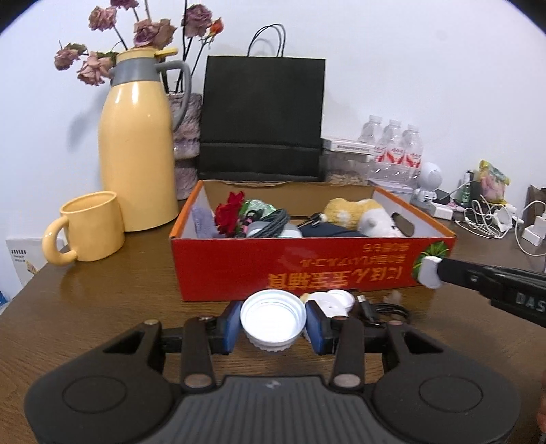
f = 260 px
Q1. Is the yellow-and-white plush toy at (x=362, y=213) at less than 270mm from the camera?
A1. No.

Q2. Out of the grey collar at (x=134, y=71) and the black paper carrier bag at (x=263, y=120), which is closer in?
A2. Checking the grey collar at (x=134, y=71) against the black paper carrier bag at (x=263, y=120), the one with less depth is the grey collar.

Q3. How much more depth does the round white plastic screw cap at (x=272, y=319) have than the spot at pixel (x=418, y=371)? Roughly is fine.
A3. Relative to the spot at pixel (x=418, y=371), the round white plastic screw cap at (x=272, y=319) is further back by 80mm.

